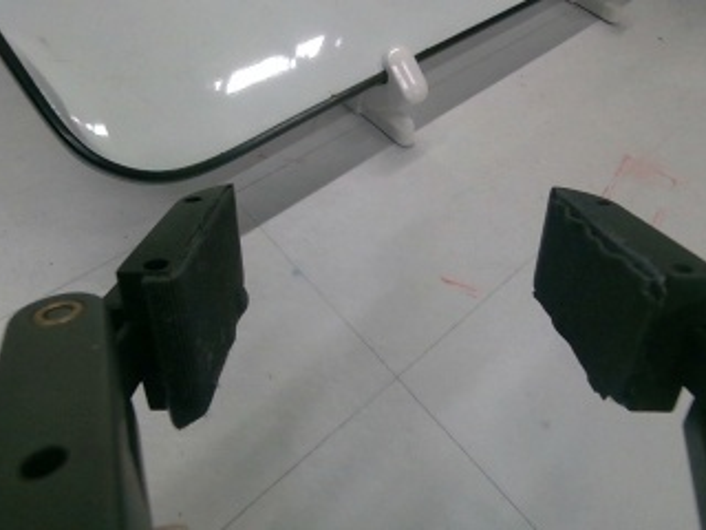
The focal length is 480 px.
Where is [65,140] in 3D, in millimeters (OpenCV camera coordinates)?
(-79, -34, 132)

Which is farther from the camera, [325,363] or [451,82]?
[451,82]

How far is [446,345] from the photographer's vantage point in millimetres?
158

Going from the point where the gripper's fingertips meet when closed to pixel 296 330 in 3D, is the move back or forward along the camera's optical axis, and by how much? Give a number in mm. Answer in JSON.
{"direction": "forward", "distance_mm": 49}

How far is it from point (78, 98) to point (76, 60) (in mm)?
10

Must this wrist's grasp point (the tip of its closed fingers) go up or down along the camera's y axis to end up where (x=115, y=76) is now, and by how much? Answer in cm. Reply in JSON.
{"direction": "up", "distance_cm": 4.9}

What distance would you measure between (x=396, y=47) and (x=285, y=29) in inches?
1.75

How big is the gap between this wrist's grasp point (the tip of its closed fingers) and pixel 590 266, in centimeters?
4.2

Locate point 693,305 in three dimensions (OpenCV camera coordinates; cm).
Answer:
(5.4, 0.6, 7.4)

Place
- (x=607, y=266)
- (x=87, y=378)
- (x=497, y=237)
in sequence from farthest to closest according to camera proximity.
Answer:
(x=497, y=237), (x=607, y=266), (x=87, y=378)

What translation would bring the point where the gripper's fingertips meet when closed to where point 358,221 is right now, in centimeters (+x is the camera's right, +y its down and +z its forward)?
(-0.5, -1.2, 7.5)

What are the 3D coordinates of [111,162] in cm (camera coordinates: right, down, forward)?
(-6.9, -2.9, 13.8)

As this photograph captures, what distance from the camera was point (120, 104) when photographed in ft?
0.453

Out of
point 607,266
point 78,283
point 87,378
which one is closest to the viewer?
point 87,378

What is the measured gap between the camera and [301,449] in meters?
0.137

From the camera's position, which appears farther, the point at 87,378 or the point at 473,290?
the point at 473,290

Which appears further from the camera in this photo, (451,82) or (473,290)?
(451,82)

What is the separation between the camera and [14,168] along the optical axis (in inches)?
7.20

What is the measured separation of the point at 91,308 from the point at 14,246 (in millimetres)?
115

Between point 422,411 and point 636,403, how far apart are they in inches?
2.85

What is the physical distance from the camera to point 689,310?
75mm

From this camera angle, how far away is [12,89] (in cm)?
20.5

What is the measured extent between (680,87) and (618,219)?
0.218 meters

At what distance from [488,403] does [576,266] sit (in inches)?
2.74

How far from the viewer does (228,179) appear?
0.189m

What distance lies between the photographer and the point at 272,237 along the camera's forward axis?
17.6cm

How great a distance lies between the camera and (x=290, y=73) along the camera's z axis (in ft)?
0.532
